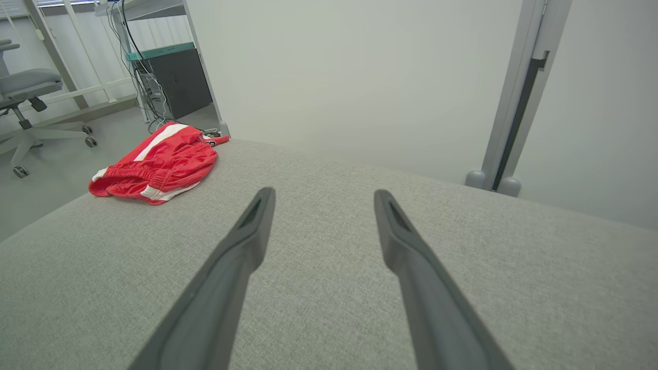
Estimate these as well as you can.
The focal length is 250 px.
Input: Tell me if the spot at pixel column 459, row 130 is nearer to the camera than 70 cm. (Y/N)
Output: Y
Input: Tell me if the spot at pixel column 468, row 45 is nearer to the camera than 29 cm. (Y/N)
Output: N
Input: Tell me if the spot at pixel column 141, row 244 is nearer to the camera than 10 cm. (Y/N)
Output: N
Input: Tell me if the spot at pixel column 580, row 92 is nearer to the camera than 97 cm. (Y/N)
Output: Y
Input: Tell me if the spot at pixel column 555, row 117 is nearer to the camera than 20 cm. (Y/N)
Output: N
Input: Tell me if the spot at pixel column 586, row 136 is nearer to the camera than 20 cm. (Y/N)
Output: N
